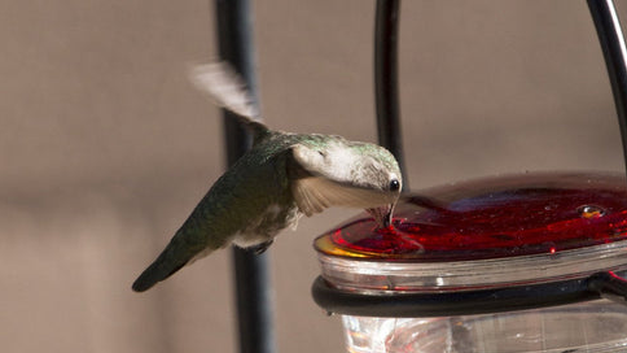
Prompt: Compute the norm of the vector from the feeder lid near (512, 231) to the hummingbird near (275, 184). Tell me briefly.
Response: Close to 8.5 cm.

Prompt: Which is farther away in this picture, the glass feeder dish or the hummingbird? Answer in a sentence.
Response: The hummingbird sits farther back.

